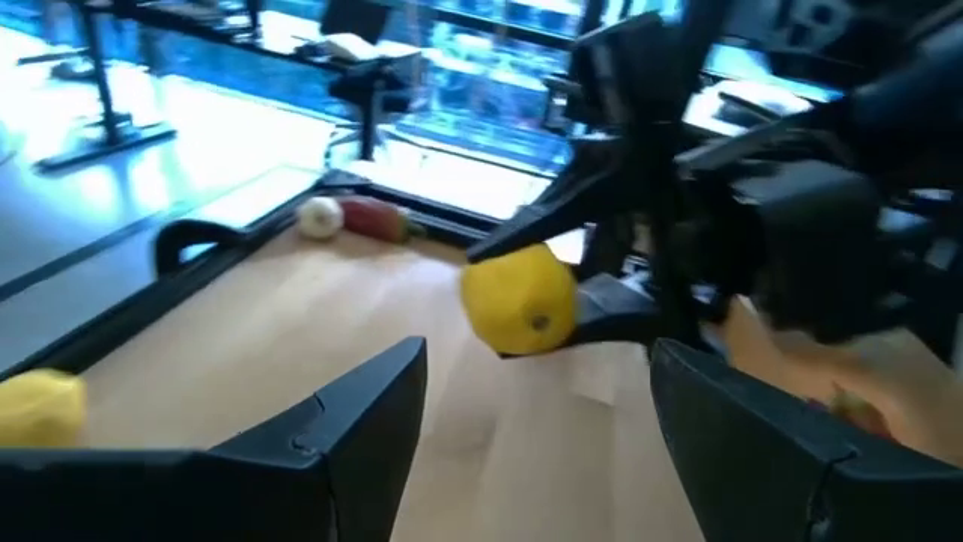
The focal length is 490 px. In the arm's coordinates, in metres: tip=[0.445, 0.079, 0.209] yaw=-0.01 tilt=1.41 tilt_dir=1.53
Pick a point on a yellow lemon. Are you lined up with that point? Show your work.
Yellow lemon: at (45, 393)
Going straight down, the gripper lands: below the image
Error right in the image ≈ -0.231 m
Error up in the image ≈ 0.117 m
Image right, in the arm's axes = (cos(yaw), sin(yaw)) = (cos(-0.01), sin(-0.01)) = (1.000, -0.010)
Image up, in the arm's axes = (-sin(yaw), cos(yaw)) = (0.010, 1.000)
Move = error right × image right + error up × image up = -0.231 × (1.000, -0.010) + 0.117 × (0.010, 1.000) = (-0.230, 0.119) m
New position = tip + move = (0.445, 0.079) + (-0.230, 0.119) = (0.215, 0.198) m
Length of the move = √((-0.230)² + 0.119²) = 0.259 m
Lined up (within 0.02 m)? 0.259 ≥ 0.02, so no
